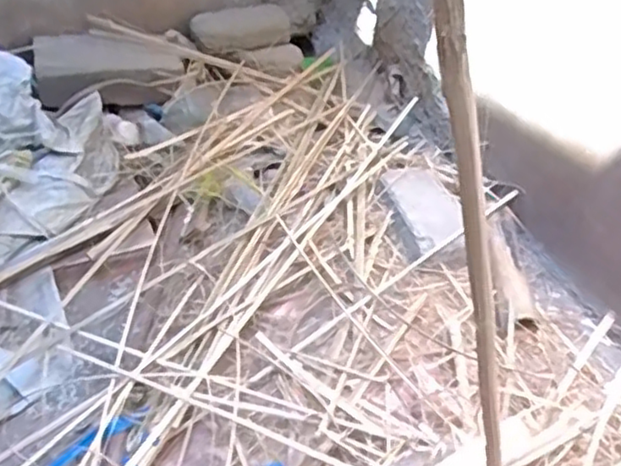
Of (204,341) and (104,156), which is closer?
(204,341)

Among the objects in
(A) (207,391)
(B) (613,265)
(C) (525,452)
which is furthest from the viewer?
(B) (613,265)

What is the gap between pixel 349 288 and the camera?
1.05 m

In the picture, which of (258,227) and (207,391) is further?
(258,227)

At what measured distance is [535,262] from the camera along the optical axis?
3.631 feet

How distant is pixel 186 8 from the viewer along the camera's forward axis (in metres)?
1.38

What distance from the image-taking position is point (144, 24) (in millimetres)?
1392

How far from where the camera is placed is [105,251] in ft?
3.44

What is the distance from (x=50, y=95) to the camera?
4.104 feet

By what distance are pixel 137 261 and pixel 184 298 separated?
9.9 centimetres

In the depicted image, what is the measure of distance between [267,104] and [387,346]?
56.8 centimetres

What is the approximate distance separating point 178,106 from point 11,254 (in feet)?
1.42

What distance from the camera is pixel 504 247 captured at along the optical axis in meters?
1.09

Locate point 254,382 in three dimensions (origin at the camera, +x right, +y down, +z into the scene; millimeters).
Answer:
(-78, 207, 930)

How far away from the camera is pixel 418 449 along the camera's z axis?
79.9 centimetres

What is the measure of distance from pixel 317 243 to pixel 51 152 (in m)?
0.47

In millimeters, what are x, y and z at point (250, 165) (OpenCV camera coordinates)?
(-108, -120, 1191)

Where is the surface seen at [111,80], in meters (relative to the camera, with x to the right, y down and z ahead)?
(-0.376, -0.287, 1.255)

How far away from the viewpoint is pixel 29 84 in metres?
1.18

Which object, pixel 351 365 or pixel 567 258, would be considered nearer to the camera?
pixel 351 365

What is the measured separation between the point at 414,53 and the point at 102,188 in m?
0.63

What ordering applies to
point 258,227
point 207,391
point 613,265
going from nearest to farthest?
point 207,391, point 613,265, point 258,227

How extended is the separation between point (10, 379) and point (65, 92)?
0.59 m
